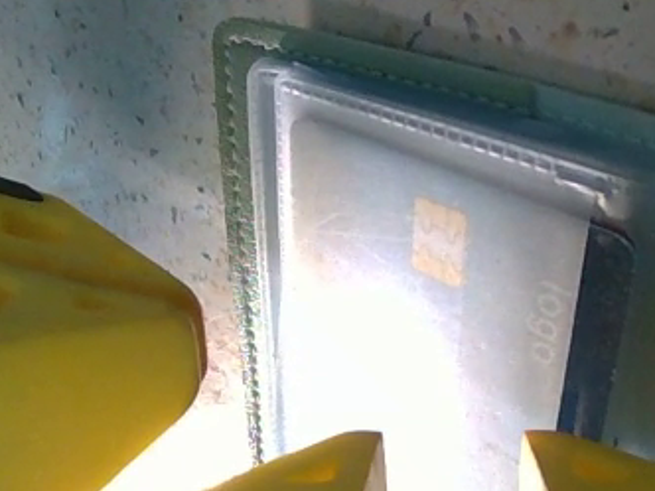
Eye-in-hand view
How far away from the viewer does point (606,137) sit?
8.6 cm

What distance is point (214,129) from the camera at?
15.4 cm

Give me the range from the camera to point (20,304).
9.9 cm

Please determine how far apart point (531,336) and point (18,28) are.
16.6 cm

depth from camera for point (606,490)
7.3 cm

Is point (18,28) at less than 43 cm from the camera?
Yes

